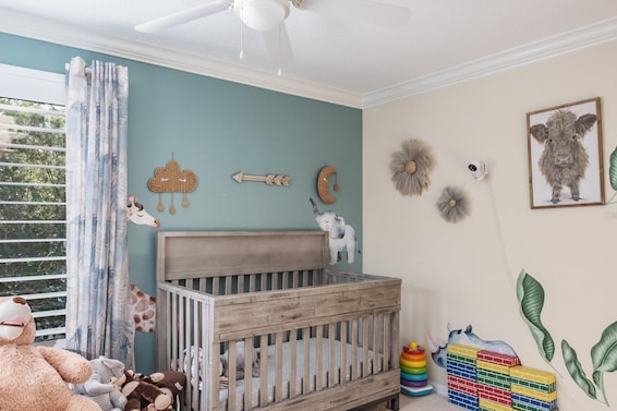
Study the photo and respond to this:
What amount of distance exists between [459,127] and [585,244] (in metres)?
1.16

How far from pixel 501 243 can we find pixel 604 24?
4.57 ft

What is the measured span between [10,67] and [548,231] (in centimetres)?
324

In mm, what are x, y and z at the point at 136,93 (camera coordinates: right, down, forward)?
(-1073, -701, 2834)

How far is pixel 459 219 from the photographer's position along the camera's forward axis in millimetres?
3331

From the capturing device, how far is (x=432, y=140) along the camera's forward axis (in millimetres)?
3528

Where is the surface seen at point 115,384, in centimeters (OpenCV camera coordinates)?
(-95, 88, 220)

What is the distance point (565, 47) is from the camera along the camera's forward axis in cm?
278

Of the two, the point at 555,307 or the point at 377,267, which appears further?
the point at 377,267

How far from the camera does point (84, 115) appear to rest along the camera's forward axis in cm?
250

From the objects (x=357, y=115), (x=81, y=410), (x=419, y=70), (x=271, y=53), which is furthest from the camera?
(x=357, y=115)

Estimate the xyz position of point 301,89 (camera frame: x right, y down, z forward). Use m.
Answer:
(-0.06, -0.92, 3.63)

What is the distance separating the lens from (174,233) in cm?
285

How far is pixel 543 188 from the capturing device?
9.43 ft

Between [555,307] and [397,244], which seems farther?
[397,244]

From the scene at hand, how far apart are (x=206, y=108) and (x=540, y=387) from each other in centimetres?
274

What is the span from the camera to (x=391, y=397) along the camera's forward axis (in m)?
3.01

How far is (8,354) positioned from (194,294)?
34.1 inches

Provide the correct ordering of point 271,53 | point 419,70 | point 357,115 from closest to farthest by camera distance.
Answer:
point 271,53, point 419,70, point 357,115

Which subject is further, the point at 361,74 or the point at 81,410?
the point at 361,74

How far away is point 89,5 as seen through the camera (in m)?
2.31

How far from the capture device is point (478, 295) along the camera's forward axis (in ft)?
10.5

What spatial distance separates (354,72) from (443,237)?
1.39 m
